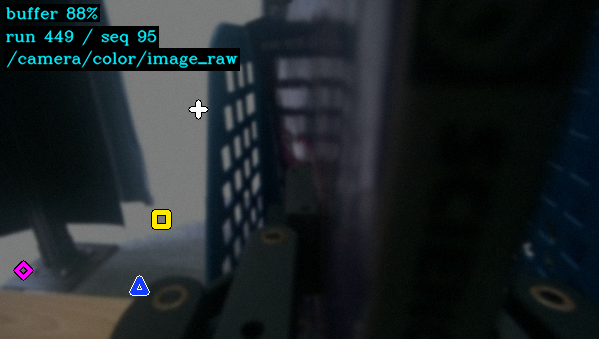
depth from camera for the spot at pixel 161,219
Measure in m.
1.68
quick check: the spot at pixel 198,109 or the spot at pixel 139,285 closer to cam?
spot at pixel 139,285
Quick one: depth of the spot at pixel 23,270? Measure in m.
1.27
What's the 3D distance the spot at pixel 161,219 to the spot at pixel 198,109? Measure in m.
0.64
